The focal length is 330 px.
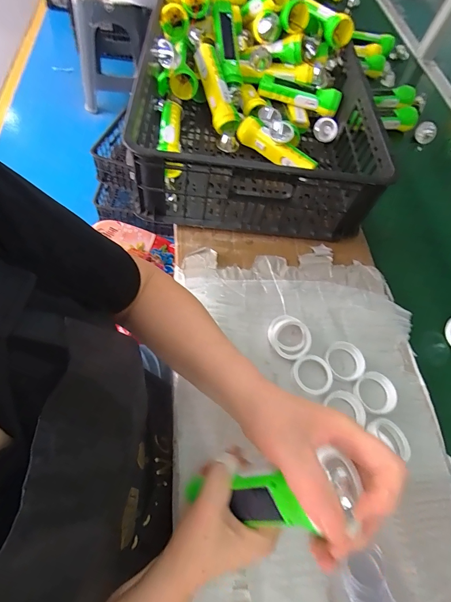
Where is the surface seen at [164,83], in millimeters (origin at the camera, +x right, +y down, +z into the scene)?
(-112, -399, 601)

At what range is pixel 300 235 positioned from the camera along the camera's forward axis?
22.08 inches

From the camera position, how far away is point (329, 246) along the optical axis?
22.08 inches

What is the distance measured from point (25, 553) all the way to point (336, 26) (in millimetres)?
787

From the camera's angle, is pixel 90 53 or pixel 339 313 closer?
pixel 339 313

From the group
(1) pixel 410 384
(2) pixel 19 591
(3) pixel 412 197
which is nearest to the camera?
(2) pixel 19 591

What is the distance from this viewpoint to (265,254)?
1.747ft

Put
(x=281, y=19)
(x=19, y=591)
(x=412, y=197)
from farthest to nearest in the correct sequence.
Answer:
(x=412, y=197) → (x=281, y=19) → (x=19, y=591)

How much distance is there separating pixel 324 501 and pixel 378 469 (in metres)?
0.05

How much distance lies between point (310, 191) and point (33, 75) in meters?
1.47

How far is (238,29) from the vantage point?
23.49 inches

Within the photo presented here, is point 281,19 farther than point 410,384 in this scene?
Yes

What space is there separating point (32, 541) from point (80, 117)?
158.7 cm

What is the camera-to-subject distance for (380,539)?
0.36 meters

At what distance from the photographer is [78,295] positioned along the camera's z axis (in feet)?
0.86

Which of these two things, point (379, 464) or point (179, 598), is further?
point (179, 598)

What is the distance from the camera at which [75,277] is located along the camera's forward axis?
25.9 centimetres

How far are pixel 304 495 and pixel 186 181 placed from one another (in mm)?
488

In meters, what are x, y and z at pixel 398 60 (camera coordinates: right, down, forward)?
(0.438, -0.609, 0.838)

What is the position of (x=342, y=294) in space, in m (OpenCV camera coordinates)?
(0.182, -0.011, 0.520)

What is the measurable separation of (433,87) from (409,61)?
0.09 m

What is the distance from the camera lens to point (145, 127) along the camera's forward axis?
1.690 feet

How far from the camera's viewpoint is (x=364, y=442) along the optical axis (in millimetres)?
230
